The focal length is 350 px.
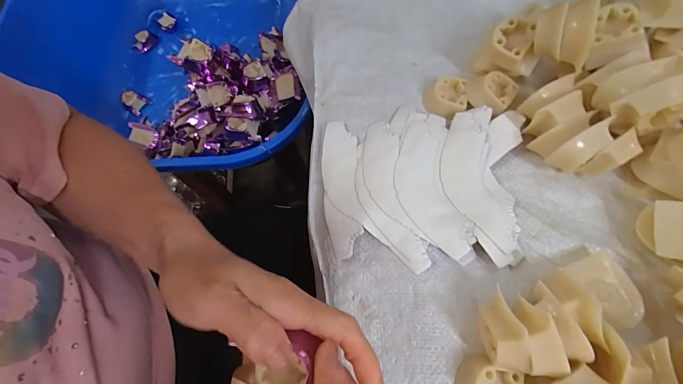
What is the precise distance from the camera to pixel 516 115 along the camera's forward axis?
0.286 meters

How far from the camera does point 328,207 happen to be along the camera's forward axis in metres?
0.283

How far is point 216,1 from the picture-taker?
76.4 cm

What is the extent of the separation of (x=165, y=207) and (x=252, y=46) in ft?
1.832

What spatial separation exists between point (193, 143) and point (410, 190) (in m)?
0.371

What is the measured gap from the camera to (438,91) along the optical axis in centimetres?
30.3

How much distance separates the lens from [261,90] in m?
0.479

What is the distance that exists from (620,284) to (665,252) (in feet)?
0.112

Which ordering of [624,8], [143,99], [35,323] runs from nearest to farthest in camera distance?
[35,323] → [624,8] → [143,99]

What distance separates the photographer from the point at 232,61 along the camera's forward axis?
463 mm

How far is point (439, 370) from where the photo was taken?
0.230 m

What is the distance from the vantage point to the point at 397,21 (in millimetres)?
351

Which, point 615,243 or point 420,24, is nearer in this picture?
point 615,243

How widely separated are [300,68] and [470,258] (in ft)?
0.850

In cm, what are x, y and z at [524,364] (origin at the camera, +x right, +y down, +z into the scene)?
(10.8, 10.1, 20.4)

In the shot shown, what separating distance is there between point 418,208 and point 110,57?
2.416ft

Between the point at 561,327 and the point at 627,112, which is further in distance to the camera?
the point at 627,112

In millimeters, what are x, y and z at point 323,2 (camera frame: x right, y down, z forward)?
(-19, -199, 364)

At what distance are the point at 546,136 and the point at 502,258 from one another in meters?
0.101

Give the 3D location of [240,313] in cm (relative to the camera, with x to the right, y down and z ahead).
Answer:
(-4.9, 5.8, 16.8)

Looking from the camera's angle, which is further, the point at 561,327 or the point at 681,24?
the point at 681,24

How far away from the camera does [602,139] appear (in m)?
0.243

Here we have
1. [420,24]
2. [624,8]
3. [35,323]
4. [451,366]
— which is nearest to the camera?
[35,323]
